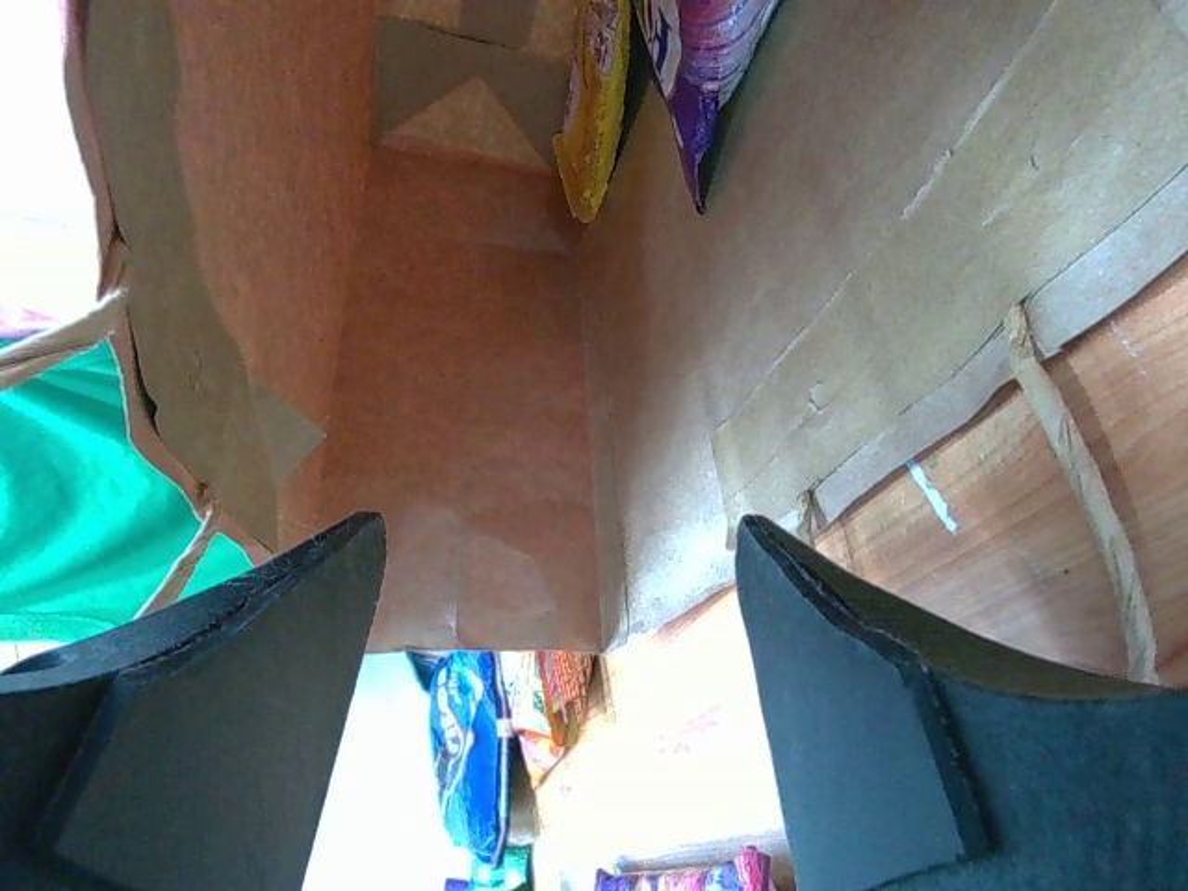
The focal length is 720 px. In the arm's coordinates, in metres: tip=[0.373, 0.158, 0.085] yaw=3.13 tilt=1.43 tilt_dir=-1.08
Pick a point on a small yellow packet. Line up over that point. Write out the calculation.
Small yellow packet: pixel (583, 147)
Going straight down, the gripper lands at: (862, 541)
Offset right in the picture ≈ -0.144 m
Offset up in the picture ≈ 0.186 m
Picture right, in the arm's axes = (cos(yaw), sin(yaw)) = (cos(3.13), sin(3.13)) = (-1.000, 0.012)
Picture up, in the arm's axes = (-sin(yaw), cos(yaw)) = (-0.012, -1.000)
Move = offset right · picture right + offset up · picture up = -0.144 · (-1.000, 0.012) + 0.186 · (-0.012, -1.000) = (0.142, -0.188) m
New position = tip + move = (0.373, 0.158) + (0.142, -0.188) = (0.515, -0.030) m
Distance to move = √(0.142² + (-0.188)²) = 0.236 m
Lined up before the move (within 0.02 m)? 0.236 ≥ 0.02, so no
